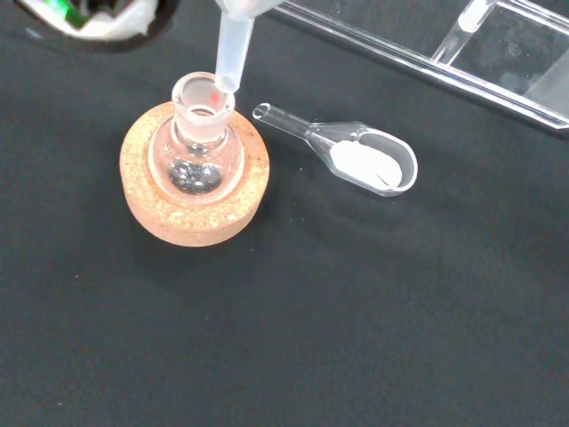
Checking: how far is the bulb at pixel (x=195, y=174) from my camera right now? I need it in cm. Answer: 27.9
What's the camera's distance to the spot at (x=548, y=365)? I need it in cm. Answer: 32.3
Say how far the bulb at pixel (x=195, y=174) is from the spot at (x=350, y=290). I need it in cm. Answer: 11.1
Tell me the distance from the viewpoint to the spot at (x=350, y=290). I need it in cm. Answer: 31.3
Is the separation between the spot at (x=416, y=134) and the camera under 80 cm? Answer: Yep
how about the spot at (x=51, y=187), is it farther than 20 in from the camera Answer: Nope
